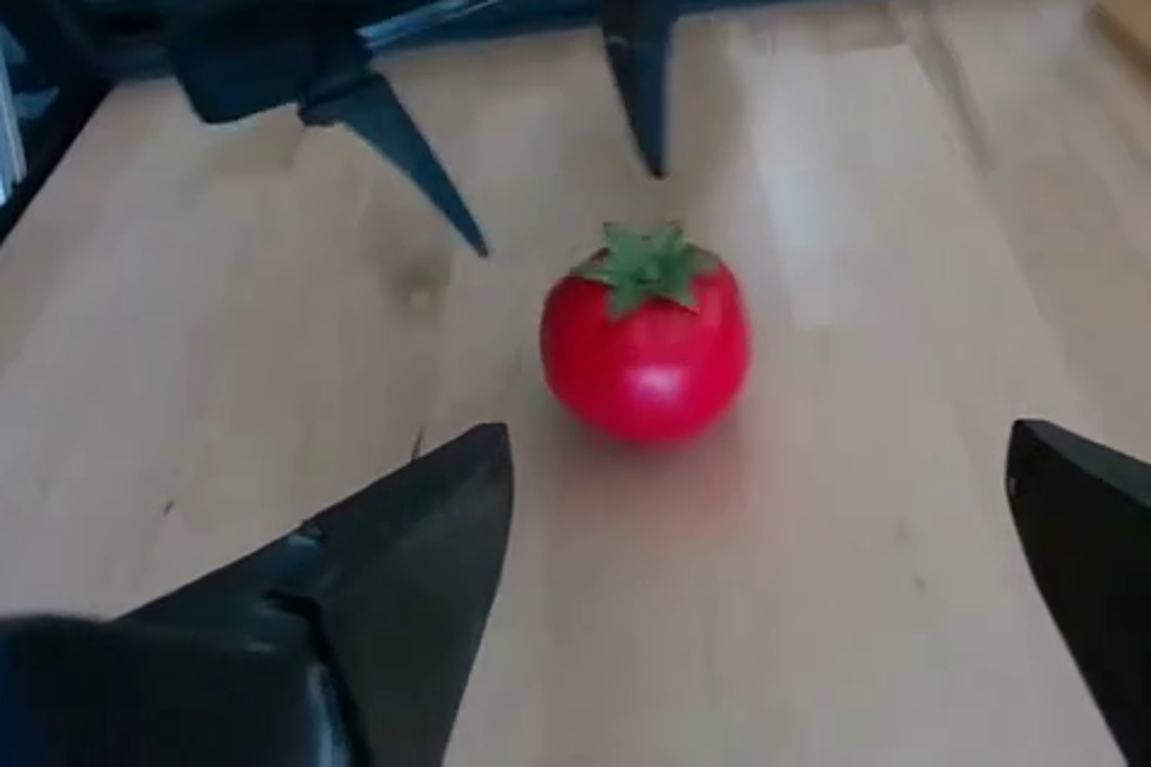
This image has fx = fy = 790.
* **the tomato width (real):** 6 centimetres
